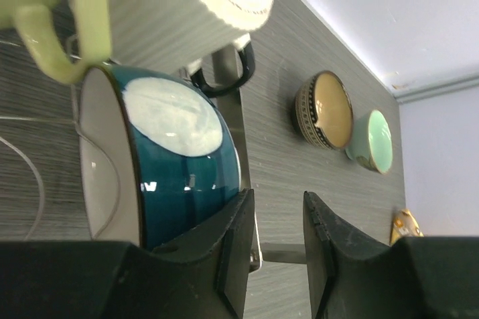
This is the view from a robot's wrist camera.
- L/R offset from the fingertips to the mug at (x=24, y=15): Left 125 mm
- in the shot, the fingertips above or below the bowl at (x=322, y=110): Below
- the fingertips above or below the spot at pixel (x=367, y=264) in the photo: Above
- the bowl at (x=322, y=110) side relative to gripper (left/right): Right
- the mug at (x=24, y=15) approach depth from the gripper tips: 65 mm
